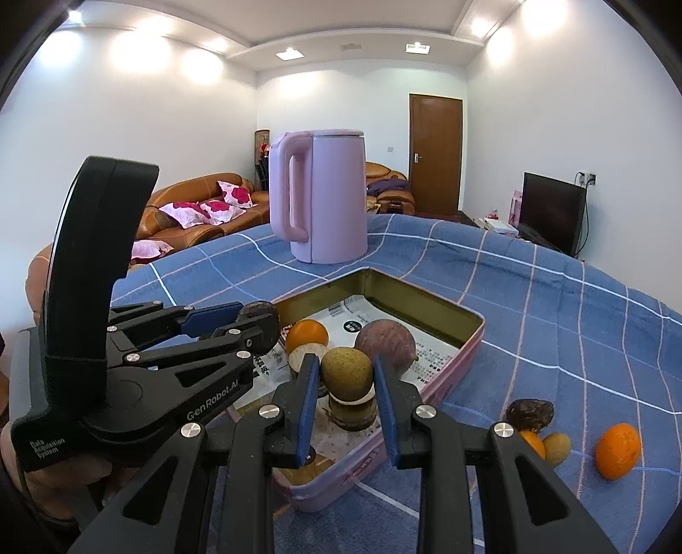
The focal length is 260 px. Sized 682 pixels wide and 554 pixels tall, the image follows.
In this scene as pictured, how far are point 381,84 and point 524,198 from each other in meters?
3.140

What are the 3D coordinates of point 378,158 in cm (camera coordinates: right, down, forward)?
(55.2, -216.1, 379.1)

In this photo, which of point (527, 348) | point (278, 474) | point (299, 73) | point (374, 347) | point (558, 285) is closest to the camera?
point (278, 474)

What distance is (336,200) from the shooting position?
37.6 centimetres

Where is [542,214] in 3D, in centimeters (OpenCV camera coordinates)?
(138.4, -55.1, 137.2)

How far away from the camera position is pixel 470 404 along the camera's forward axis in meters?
0.178

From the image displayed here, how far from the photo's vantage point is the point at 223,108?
9.319 ft

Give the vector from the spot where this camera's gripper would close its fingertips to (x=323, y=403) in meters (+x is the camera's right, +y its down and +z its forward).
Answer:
(-0.017, 0.047, 0.057)

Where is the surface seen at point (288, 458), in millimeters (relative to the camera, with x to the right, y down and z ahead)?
(-16, 48, 64)

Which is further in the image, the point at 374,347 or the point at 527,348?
the point at 527,348

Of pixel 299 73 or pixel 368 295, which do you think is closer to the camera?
pixel 368 295

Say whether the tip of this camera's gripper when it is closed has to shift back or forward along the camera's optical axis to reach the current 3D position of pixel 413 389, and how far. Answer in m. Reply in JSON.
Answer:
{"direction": "back", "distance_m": 0.036}

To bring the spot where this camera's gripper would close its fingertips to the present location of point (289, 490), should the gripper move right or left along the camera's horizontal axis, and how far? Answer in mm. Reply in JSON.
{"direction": "left", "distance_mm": 26}

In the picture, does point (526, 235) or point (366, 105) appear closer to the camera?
point (526, 235)

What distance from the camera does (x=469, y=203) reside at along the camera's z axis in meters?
3.503

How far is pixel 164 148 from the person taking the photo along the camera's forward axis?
6.881 feet

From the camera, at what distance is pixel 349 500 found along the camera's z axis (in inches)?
4.73

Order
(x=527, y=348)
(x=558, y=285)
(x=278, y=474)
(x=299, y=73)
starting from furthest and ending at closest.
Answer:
(x=299, y=73) → (x=558, y=285) → (x=527, y=348) → (x=278, y=474)

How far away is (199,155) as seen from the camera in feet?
8.791

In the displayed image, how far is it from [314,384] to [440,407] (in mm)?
128

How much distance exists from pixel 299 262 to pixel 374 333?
0.268 m

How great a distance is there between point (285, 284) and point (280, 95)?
469.1 centimetres

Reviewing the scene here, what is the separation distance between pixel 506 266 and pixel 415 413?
0.340 metres

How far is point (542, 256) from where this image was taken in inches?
12.16

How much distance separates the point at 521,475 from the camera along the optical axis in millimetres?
46

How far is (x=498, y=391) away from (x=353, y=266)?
28.1 centimetres

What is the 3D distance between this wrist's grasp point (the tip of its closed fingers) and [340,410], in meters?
0.051
